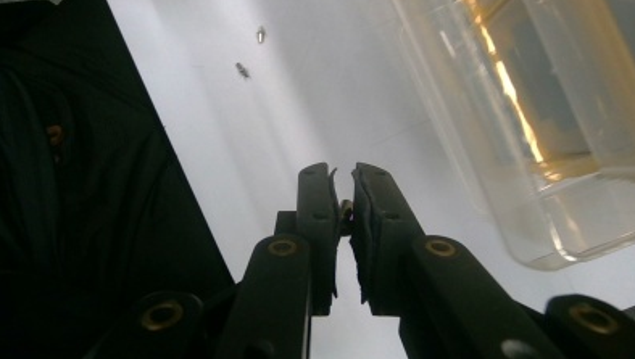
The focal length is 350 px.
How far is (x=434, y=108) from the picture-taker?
39.3 cm

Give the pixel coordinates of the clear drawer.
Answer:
[527,113]

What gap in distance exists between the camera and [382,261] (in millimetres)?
82

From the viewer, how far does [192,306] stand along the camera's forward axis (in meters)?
0.060

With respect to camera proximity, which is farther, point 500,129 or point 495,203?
point 495,203

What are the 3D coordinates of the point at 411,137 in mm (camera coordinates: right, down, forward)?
(106, -47, 396)

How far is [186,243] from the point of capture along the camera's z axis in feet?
1.542

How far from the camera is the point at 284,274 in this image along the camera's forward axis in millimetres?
67

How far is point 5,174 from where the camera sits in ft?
1.261

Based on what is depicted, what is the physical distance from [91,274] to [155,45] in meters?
0.304

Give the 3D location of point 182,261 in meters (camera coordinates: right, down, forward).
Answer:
(-0.183, 0.112, 0.470)

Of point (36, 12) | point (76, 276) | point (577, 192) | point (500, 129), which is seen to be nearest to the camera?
point (500, 129)

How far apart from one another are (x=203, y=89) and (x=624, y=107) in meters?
0.375

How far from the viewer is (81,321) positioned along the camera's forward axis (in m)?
0.445

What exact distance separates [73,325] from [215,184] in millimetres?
269

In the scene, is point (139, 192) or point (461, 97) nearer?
point (461, 97)

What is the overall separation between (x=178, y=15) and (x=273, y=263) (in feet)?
1.396

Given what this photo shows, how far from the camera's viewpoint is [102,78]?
0.461 meters
